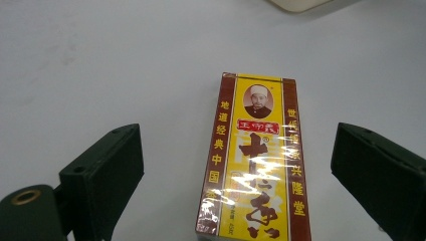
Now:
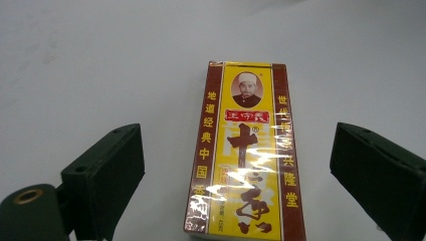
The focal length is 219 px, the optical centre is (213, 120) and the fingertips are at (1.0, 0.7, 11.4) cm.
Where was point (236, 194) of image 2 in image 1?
[246, 200]
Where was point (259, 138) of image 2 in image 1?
[269, 147]
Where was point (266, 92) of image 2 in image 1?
[276, 105]
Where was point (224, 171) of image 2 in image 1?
[235, 177]
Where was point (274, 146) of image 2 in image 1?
[283, 156]
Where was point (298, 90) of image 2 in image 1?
[307, 105]
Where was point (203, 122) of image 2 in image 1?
[216, 129]
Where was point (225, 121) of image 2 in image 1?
[237, 129]
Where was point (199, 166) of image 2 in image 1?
[211, 171]
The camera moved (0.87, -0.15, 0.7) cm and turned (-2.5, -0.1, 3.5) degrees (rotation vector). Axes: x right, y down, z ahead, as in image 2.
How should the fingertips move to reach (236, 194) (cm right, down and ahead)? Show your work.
Match in image 1: (246, 200)
Lens distortion: small
With the camera's turn undone = (246, 200) rotated by (2.5, 0.1, -3.5) degrees = (250, 187)
Shift in x = 250 - 236 = 14 px
Pixels from centre = 250 - 213 = 37 px
Depth = (focal length * move right - pixels from centre * move ahead) / shift = (219 * 0.87 - 37 * 0.7) / 14 = (190.53 - 25.9) / 14 = 164.63 / 14 = 11.8 cm
Right of the camera = (x - centre x) * depth / focal length = (236 - 213) * 11.8 / 219 = 1.2 cm
Down from the camera = (y - centre y) * depth / focal length = (194 - 120) * 11.8 / 219 = 4.0 cm
From the fingertips = (right, down, depth) - fingertips = (1.2, 4.0, 11.8) - (1.0, 0.7, 11.4) = (0.2, 3.3, 0.4) cm
If I closed now, would that point be between the fingertips? no
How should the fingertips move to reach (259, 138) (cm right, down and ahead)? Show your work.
Match in image 1: (269, 147)
Lens distortion: small
With the camera's turn undone = (269, 147) rotated by (2.5, 0.1, -3.5) degrees = (270, 134)
Shift in x = 270 - 259 = 11 px
Pixels from centre = 270 - 213 = 57 px
Depth = (focal length * move right - pixels from centre * move ahead) / shift = (219 * 0.87 - 57 * 0.7) / 11 = (190.53 - 39.9) / 11 = 150.63 / 11 = 13.7 cm
Right of the camera = (x - centre x) * depth / focal length = (259 - 213) * 13.7 / 219 = 2.9 cm
Down from the camera = (y - centre y) * depth / focal length = (138 - 120) * 13.7 / 219 = 1.1 cm
From the fingertips = (right, down, depth) - fingertips = (2.9, 1.1, 13.7) - (1.0, 0.7, 11.4) = (1.9, 0.4, 2.3) cm
If I closed now, would that point be between the fingertips? no
